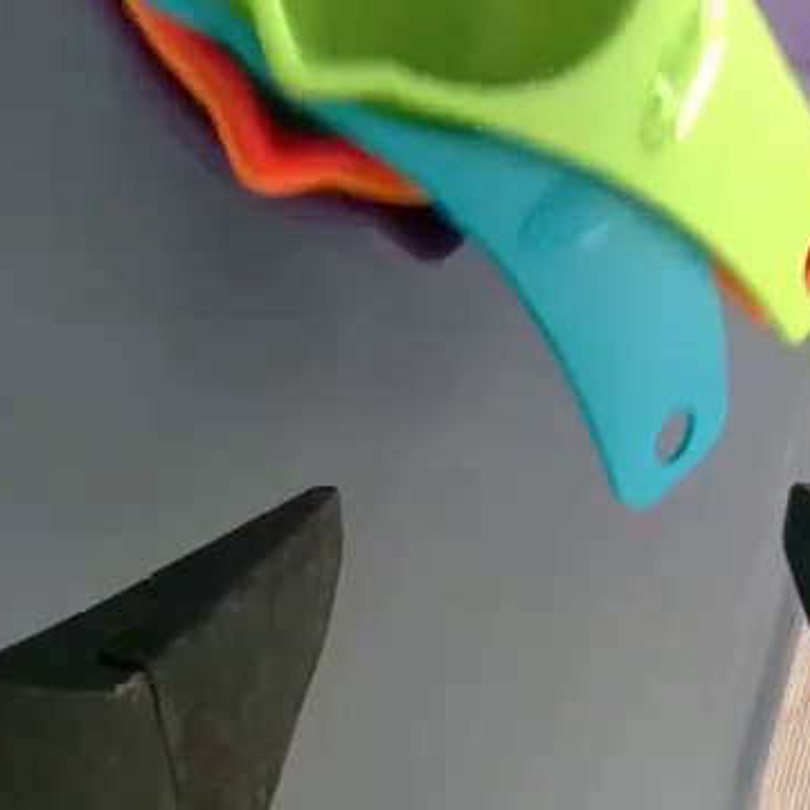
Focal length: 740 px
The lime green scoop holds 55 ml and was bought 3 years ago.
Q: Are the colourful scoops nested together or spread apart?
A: Nested together
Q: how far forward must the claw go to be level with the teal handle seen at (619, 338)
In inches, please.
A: 0.4 inches
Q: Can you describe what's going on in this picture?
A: Several brightly coloured plastic scoops, which look like measuring cups, are stacked together on a smooth grey surface. Lime green, teal, orange and purple pieces can be seen, with their handles fanned out. Dark gripper fingers reach in from the lower left and the right edge.
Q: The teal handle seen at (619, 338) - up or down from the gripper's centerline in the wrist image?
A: up
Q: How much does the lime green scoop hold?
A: The lime green scoop holds 55 ml.
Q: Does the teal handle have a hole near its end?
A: Yes, it does.
